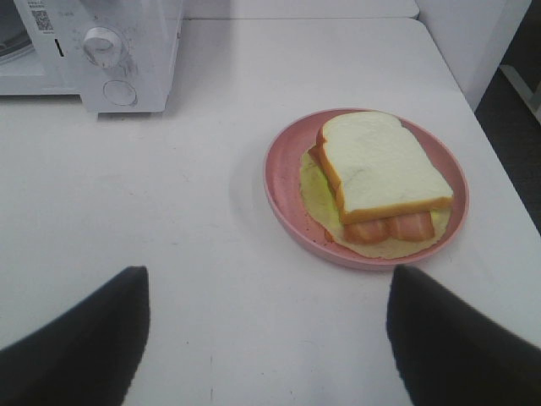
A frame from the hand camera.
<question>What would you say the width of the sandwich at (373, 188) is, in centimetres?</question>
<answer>13 centimetres</answer>
